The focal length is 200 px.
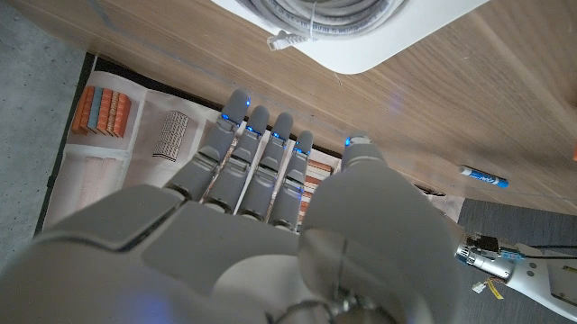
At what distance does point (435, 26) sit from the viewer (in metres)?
0.158

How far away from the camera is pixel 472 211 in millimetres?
1714

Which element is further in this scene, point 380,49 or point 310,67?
point 310,67

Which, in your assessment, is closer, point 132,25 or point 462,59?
point 462,59

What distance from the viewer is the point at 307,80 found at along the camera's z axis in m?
0.332

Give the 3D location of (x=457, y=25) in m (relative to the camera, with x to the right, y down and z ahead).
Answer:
(0.149, -0.113, 0.172)

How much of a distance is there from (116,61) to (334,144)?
26.23 inches

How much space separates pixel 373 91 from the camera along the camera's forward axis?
0.998ft

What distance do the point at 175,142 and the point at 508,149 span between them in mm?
746

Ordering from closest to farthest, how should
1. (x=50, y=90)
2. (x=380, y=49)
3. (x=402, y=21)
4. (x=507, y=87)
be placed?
(x=402, y=21) < (x=380, y=49) < (x=507, y=87) < (x=50, y=90)

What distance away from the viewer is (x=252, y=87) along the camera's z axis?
42.9cm

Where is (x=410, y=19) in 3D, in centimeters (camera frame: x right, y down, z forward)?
(10.1, -10.9, 16.0)

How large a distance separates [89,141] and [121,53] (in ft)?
0.698

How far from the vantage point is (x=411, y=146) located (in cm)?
47.1

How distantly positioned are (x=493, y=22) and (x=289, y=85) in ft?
0.865

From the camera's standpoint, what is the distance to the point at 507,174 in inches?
17.75

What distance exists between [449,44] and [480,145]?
0.893 ft

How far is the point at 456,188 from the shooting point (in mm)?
729

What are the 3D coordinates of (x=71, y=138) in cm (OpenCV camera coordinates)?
(-50.9, -6.4, 47.8)

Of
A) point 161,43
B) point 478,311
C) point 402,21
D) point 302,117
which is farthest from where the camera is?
point 478,311

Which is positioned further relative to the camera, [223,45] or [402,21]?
[223,45]

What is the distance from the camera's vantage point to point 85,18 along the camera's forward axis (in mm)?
366

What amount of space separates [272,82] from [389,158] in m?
0.457
